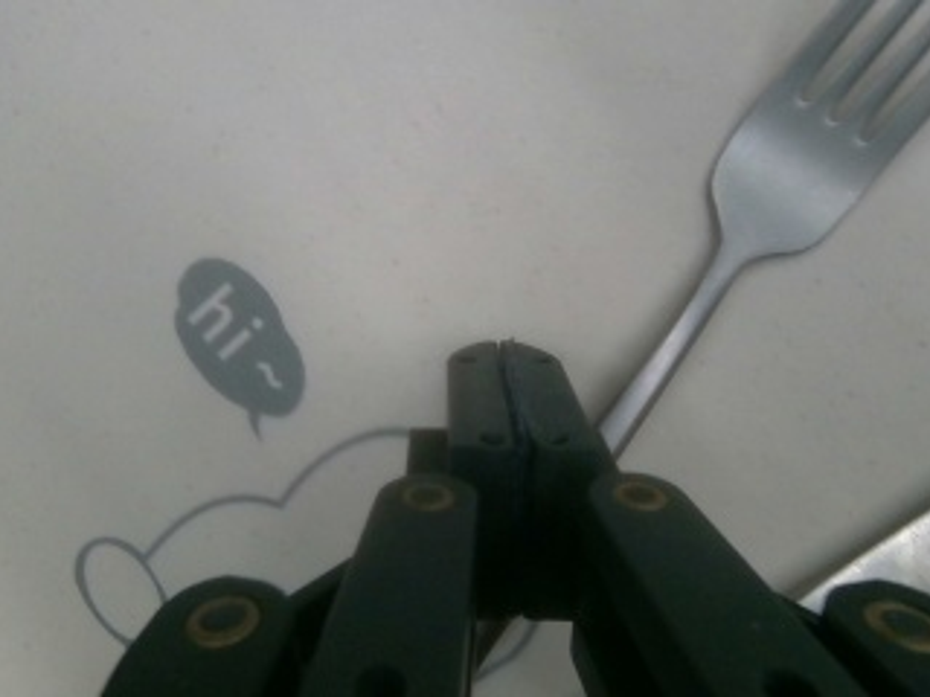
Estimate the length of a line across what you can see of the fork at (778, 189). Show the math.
Physical size ~ 2.4 cm
Opposite edges: (727, 145), (830, 235)
Size in the image = sqrt((830 - 727)**2 + (235 - 145)**2) = 137 px
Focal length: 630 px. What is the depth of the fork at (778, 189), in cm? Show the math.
Distance = focal length * physical size / size in the image = 630 * 2.4 / 137 = 11.0 cm
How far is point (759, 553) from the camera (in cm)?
10.9
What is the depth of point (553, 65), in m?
0.11
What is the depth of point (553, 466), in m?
0.07
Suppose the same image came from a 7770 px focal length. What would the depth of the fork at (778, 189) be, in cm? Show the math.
Distance = focal length * physical size / size in the image = 7770 * 2.4 / 137 = 136.1 cm
